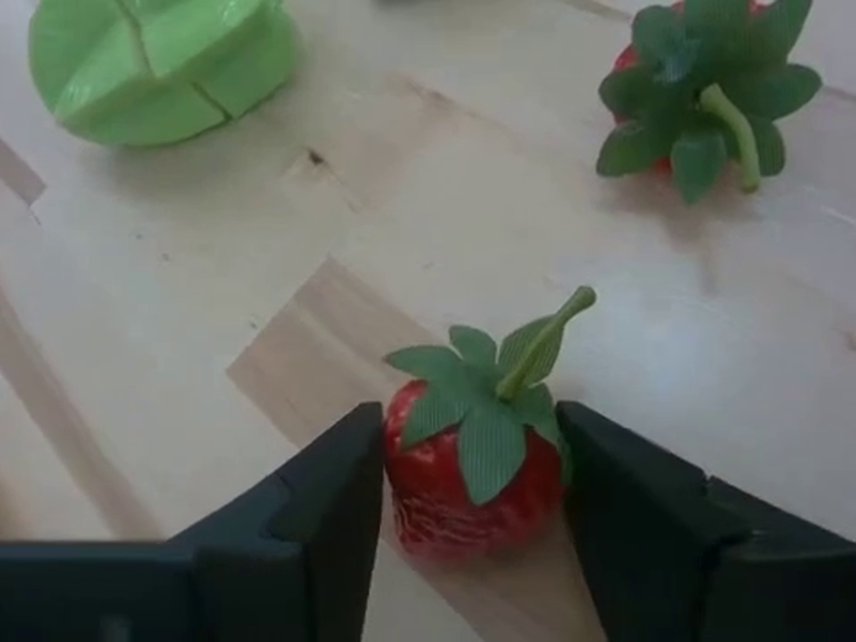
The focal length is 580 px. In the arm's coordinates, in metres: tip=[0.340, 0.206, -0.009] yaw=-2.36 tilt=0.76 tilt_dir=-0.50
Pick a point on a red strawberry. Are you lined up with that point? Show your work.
Red strawberry: at (471, 468)
Spot straight below the gripper: (473, 423)
Gap right in the image ≈ 0.003 m
Gap up in the image ≈ -0.010 m
Image right, in the arm's axes = (cos(yaw), sin(yaw)) = (cos(-2.36), sin(-2.36)) = (-0.710, -0.704)
Image up, in the arm's axes = (-sin(yaw), cos(yaw)) = (0.704, -0.710)
Move = gap right · image right + gap up · image up = 0.003 · (-0.710, -0.704) + (-0.010) · (0.704, -0.710) = (-0.009, 0.005) m
Goal = tip + move = (0.340, 0.206) + (-0.009, 0.005) = (0.331, 0.211) m
Length of the move = √((-0.009)² + 0.005²) = 0.010 m
Lined up (within 0.02 m)? 0.010 < 0.02, so yes
